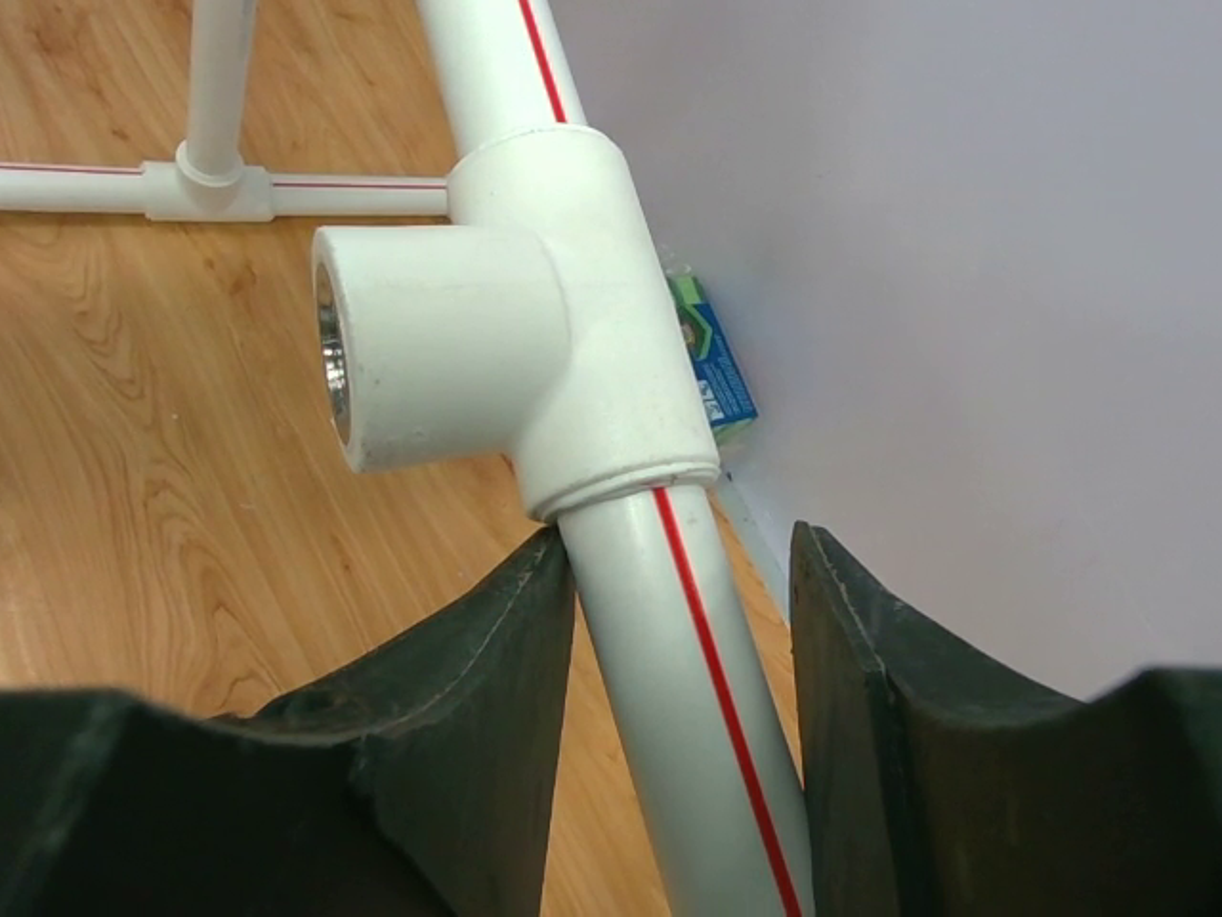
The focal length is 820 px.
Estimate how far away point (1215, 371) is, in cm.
38.4
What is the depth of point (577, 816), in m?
0.49
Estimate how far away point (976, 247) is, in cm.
44.8
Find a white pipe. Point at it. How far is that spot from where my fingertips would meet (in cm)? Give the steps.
Where the fingertips would meet: pixel (646, 553), depth ≈ 14.9 cm
White pipe: pixel (673, 648), depth ≈ 12.0 cm
Forward = object depth − fingertip depth = 12.0 − 14.9 = -2.9 cm
Right of the fingertips ≈ 0.5 cm
Down from the fingertips ≈ 1.1 cm
Total distance = √(forward² + right² + down²) = √((-2.9)² + 0.5² + 1.1²) = 3.1 cm
